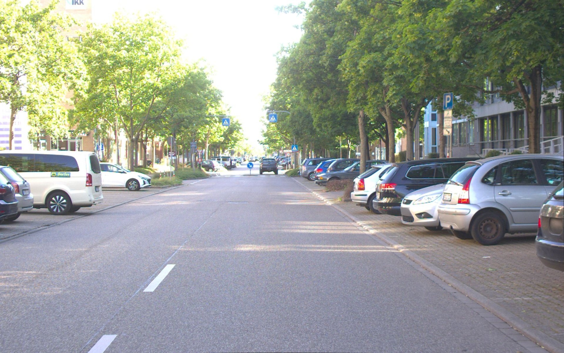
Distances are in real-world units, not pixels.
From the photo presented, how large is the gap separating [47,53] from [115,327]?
44.1 m

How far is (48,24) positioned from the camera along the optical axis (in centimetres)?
5335

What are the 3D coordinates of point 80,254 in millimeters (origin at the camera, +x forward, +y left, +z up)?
(16519, 3282, -1328)

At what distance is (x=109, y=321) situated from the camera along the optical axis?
9.48 meters

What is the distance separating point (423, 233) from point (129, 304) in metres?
10.5

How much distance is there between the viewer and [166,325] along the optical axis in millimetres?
9413

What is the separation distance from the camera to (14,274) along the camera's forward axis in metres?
13.8

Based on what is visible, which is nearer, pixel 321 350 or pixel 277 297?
pixel 321 350

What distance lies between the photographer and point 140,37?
58.5 metres

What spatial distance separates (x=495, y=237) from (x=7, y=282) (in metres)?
8.28

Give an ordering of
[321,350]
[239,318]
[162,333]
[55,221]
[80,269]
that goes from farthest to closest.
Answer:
[55,221]
[80,269]
[239,318]
[162,333]
[321,350]

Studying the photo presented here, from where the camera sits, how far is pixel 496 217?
1698 centimetres

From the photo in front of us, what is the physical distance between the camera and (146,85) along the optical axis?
56204 millimetres

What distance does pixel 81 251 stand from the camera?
1710 centimetres

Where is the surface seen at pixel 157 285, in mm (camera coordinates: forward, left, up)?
(12172, 1488, -1348)

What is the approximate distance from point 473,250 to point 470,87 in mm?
23299

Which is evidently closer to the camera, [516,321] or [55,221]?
[516,321]

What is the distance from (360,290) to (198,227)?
10.6 m

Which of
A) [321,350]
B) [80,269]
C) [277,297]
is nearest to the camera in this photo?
[321,350]

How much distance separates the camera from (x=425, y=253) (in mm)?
16113

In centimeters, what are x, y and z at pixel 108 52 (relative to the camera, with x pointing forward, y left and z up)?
(5673, 968, 675)

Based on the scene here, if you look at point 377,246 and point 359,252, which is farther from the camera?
point 377,246

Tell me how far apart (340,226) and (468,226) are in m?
5.66
